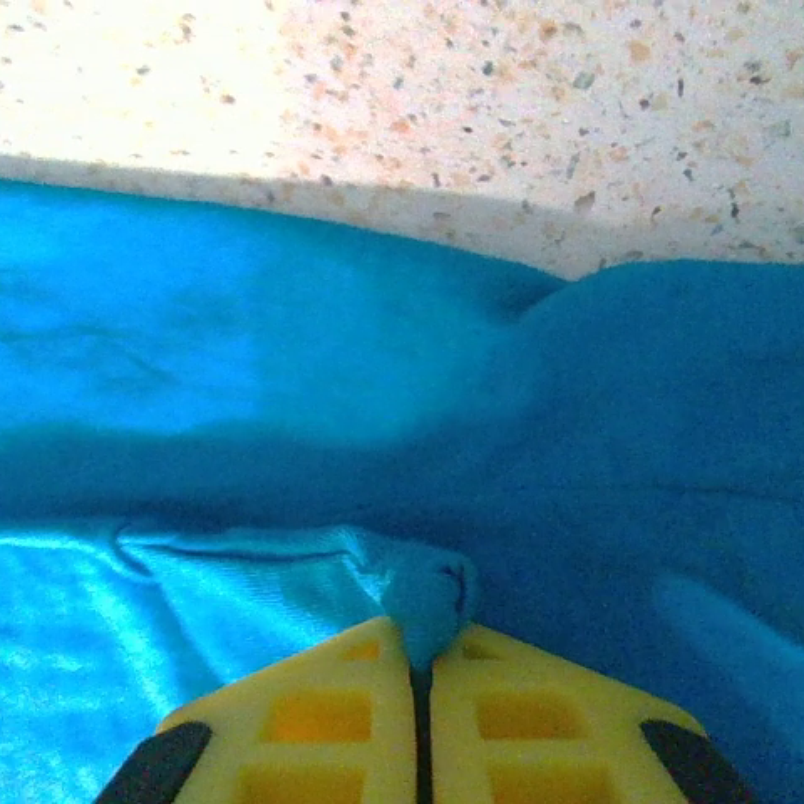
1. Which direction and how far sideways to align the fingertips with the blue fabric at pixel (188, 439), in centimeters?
5.0 cm to the left
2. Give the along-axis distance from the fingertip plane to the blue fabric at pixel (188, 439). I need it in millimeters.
54 mm
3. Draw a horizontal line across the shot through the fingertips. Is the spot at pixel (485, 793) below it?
yes
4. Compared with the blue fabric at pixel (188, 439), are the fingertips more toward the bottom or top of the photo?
bottom
